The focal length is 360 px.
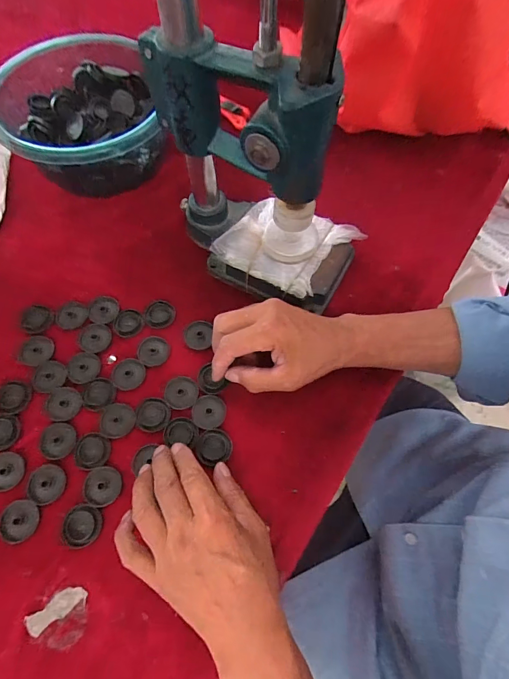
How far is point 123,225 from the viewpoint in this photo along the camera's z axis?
445 mm

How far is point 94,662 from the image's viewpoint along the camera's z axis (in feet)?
0.910

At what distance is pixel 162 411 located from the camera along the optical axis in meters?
0.349

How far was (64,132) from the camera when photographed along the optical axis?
1.522ft

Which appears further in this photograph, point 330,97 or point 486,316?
point 486,316

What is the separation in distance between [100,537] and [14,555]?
70mm

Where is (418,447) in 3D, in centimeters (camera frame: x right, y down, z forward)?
(22.8, 15.0, 50.0)

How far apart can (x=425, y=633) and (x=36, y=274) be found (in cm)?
54.7

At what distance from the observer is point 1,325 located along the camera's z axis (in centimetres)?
39.0

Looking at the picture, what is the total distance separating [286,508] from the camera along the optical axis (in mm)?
322

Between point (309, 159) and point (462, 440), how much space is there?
0.421 metres

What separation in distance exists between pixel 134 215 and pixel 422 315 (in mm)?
358

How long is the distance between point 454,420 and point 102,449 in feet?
1.531

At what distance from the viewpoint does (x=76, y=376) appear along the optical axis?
1.192ft

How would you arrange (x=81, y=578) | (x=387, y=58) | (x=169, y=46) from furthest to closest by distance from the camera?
1. (x=387, y=58)
2. (x=81, y=578)
3. (x=169, y=46)

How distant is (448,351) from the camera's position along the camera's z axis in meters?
0.338

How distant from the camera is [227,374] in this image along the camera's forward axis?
1.117 feet

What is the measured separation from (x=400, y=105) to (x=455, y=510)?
18.85 inches

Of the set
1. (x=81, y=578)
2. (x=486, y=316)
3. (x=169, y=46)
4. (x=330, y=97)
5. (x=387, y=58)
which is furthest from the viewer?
(x=387, y=58)

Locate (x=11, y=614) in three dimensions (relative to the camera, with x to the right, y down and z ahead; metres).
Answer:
(-0.196, 0.221, 0.289)

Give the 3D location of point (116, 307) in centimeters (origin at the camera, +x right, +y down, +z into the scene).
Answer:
(-15.3, -3.5, 39.8)

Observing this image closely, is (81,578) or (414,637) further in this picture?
(414,637)

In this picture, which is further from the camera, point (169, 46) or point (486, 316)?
point (486, 316)
